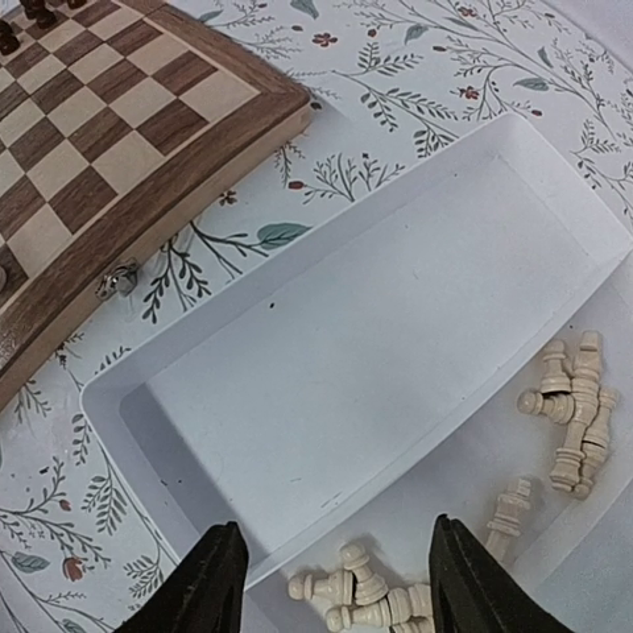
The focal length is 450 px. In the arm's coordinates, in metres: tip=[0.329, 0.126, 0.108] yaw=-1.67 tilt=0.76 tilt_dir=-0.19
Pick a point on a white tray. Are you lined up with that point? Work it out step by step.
White tray: at (281, 402)
Where the gripper would land if lowered vertically: (317, 500)
Offset right in the image ≈ -0.015 m
Offset up in the image ≈ 0.044 m
Image right, in the arm's axes = (cos(yaw), sin(yaw)) = (cos(-1.67), sin(-1.67)) = (-0.099, -0.995)
Image up, in the arm's axes = (-sin(yaw), cos(yaw)) = (0.995, -0.099)
Move = offset right × image right + offset up × image up = -0.015 × (-0.099, -0.995) + 0.044 × (0.995, -0.099) = (0.045, 0.011) m
New position = tip + move = (0.329, 0.126) + (0.045, 0.011) = (0.374, 0.137) m
Length of the move = √(0.045² + 0.011²) = 0.046 m
Lined up (within 0.02 m)? 0.046 ≥ 0.02, so no
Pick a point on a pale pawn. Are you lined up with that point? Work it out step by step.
Pale pawn: at (372, 587)
Where the gripper would land if lowered vertically: (317, 500)
Offset right in the image ≈ 0.022 m
Offset up in the image ≈ -0.039 m
Image right, in the arm's axes = (cos(yaw), sin(yaw)) = (cos(-1.67), sin(-1.67)) = (-0.099, -0.995)
Image up, in the arm's axes = (-sin(yaw), cos(yaw)) = (0.995, -0.099)
Move = offset right × image right + offset up × image up = 0.022 × (-0.099, -0.995) + (-0.039) × (0.995, -0.099) = (-0.041, -0.018) m
New position = tip + move = (0.329, 0.126) + (-0.041, -0.018) = (0.288, 0.108) m
Length of the move = √((-0.041)² + (-0.018)²) = 0.045 m
Lined up (within 0.02 m)? 0.045 ≥ 0.02, so no
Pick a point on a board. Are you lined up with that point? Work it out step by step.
Board: at (67, 161)
Where the gripper would land if lowered vertically: (317, 500)
Offset right in the image ≈ -0.134 m
Offset up in the image ≈ 0.166 m
Image right, in the arm's axes = (cos(yaw), sin(yaw)) = (cos(-1.67), sin(-1.67)) = (-0.099, -0.995)
Image up, in the arm's axes = (-sin(yaw), cos(yaw)) = (0.995, -0.099)
Move = offset right × image right + offset up × image up = -0.134 × (-0.099, -0.995) + 0.166 × (0.995, -0.099) = (0.178, 0.117) m
New position = tip + move = (0.329, 0.126) + (0.178, 0.117) = (0.507, 0.243) m
Length of the move = √(0.178² + 0.117²) = 0.213 m
Lined up (within 0.02 m)? 0.213 ≥ 0.02, so no
